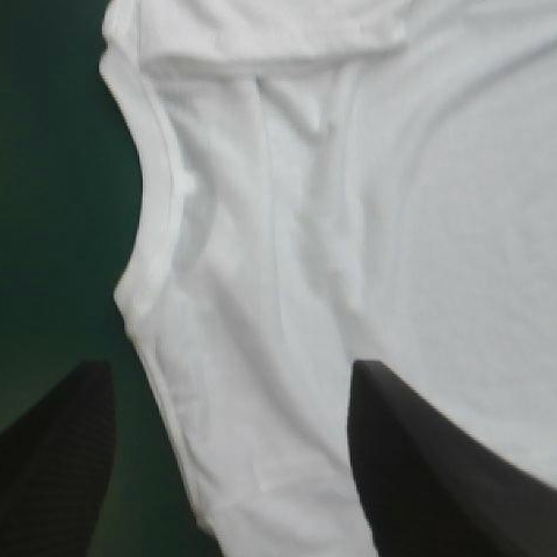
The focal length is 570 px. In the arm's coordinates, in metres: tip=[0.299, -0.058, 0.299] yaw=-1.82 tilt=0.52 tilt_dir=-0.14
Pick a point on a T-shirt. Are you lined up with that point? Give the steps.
T-shirt: at (351, 209)
Going straight down, the gripper lands at: (257, 361)
Gap right in the picture ≈ 0.059 m
Gap up in the picture ≈ 0.088 m
Picture right, in the arm's axes = (cos(yaw), sin(yaw)) = (cos(-1.82), sin(-1.82)) = (-0.247, -0.969)
Picture up, in the arm's axes = (-sin(yaw), cos(yaw)) = (0.969, -0.247)
Move = gap right * picture right + gap up * picture up = 0.059 * (-0.247, -0.969) + 0.088 * (0.969, -0.247) = (0.071, -0.079) m
Goal = tip + move = (0.299, -0.058) + (0.071, -0.079) = (0.370, -0.137) m
Length of the move = sqrt(0.071^2 + (-0.079)^2) = 0.106 m
Lined up (within 0.02 m)? 0.106 >= 0.02, so no
